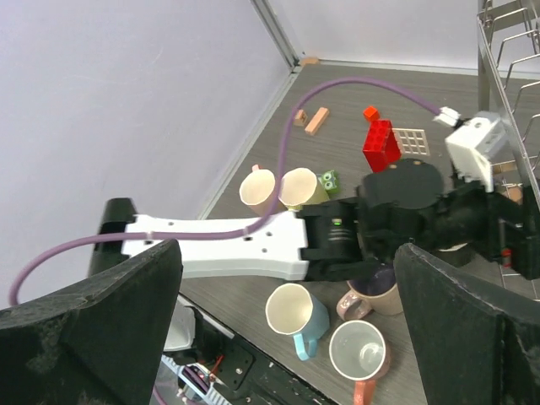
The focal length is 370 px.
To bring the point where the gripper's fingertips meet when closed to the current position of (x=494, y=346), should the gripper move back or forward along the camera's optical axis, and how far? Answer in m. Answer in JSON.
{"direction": "back", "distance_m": 0.076}

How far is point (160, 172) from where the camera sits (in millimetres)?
909

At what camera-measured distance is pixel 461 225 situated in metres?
0.36

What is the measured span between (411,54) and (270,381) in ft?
2.53

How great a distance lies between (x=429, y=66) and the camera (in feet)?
2.71

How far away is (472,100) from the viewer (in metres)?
0.73

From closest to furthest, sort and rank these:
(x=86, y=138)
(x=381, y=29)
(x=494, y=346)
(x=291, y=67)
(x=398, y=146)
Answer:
(x=494, y=346) → (x=398, y=146) → (x=86, y=138) → (x=381, y=29) → (x=291, y=67)

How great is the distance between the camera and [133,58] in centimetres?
78.3

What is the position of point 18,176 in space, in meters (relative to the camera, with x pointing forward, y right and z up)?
(0.695, -0.458, 0.047)

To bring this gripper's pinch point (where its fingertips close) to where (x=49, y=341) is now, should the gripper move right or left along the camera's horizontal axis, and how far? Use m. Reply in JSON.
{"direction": "left", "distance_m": 0.049}

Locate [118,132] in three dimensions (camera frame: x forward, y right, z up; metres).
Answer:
(0.805, -0.323, 0.151)

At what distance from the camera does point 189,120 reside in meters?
0.92

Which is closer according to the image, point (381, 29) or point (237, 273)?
point (237, 273)

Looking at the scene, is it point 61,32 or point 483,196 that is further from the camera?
point 61,32

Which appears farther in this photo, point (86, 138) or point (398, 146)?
point (86, 138)

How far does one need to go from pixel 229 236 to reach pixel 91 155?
0.54 m

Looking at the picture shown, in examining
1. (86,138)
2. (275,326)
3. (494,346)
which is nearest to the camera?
(494,346)

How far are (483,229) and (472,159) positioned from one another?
76mm

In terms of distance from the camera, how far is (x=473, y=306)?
82 mm

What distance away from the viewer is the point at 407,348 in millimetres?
565

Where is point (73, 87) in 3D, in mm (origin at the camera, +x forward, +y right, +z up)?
(717, -371, 219)

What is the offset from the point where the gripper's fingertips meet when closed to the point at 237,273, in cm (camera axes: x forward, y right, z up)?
(23.5, -4.0, -5.5)

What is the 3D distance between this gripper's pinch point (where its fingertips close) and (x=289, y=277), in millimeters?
244

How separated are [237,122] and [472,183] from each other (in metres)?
0.77

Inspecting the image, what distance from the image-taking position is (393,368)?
562 millimetres

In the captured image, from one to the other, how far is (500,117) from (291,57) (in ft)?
2.84

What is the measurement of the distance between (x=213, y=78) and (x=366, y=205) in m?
0.73
